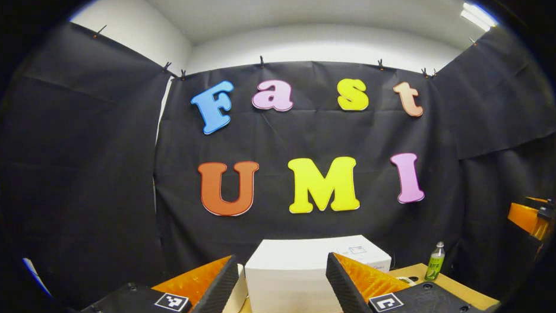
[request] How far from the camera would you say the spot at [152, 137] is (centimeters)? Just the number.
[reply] 88
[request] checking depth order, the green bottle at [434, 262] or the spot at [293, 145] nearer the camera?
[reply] green bottle at [434, 262]
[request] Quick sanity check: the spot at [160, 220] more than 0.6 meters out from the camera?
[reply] yes
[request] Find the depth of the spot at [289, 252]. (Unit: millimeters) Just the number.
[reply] 525
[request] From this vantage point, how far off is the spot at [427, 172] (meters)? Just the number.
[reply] 0.82
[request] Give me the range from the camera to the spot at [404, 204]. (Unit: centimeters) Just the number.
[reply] 79
